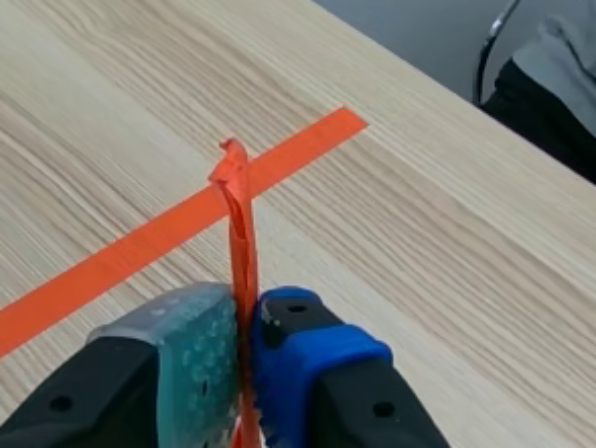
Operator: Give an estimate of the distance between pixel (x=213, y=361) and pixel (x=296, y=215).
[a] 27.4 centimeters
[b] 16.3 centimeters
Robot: [a] 27.4 centimeters
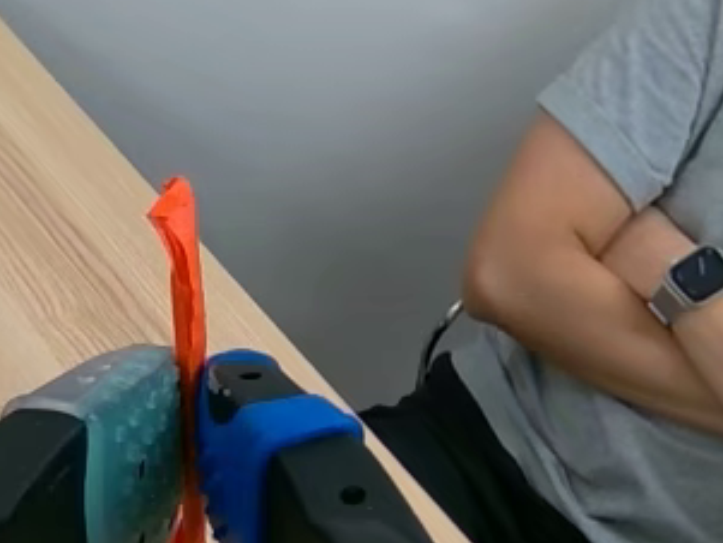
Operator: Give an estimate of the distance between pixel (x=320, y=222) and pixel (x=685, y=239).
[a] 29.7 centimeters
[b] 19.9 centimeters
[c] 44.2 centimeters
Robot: [c] 44.2 centimeters
